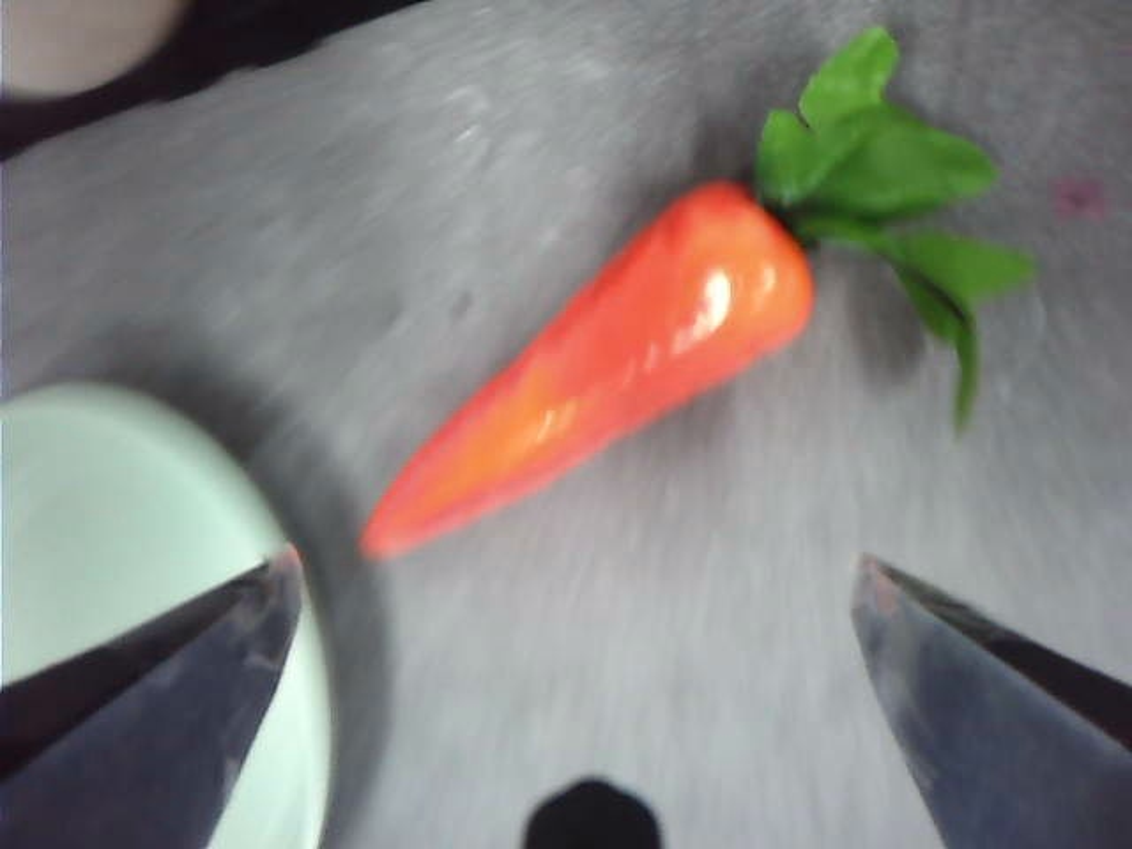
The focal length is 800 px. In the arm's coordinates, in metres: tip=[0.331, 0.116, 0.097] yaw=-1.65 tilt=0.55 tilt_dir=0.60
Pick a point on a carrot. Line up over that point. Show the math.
Carrot: pixel (593, 381)
Going straight down, the gripper lands at: (692, 533)
Gap right in the picture ≈ -0.017 m
Gap up in the picture ≈ 0.038 m
Picture right, in the arm's axes = (cos(yaw), sin(yaw)) = (cos(-1.65), sin(-1.65)) = (-0.079, -0.997)
Picture up, in the arm's axes = (-sin(yaw), cos(yaw)) = (0.997, -0.079)
Move = gap right · picture right + gap up · picture up = -0.017 · (-0.079, -0.997) + 0.038 · (0.997, -0.079) = (0.039, 0.014) m
Target = tip + move = (0.331, 0.116) + (0.039, 0.014) = (0.370, 0.130) m
Length of the move = √(0.039² + 0.014²) = 0.041 m
Lined up before the move (within 0.02 m)? 0.041 ≥ 0.02, so no
